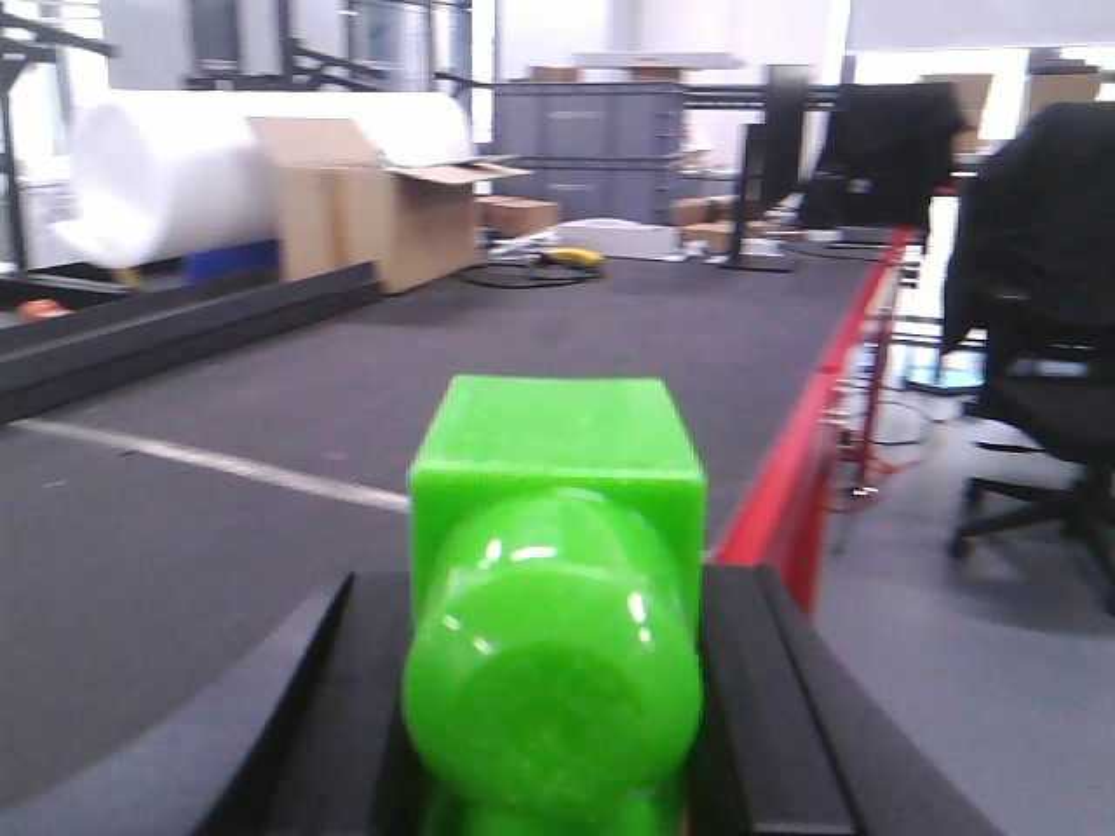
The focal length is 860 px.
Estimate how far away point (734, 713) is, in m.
0.088
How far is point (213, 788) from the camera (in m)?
0.073
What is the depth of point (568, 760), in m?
0.083
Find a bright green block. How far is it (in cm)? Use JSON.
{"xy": [551, 683], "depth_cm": 8.1}
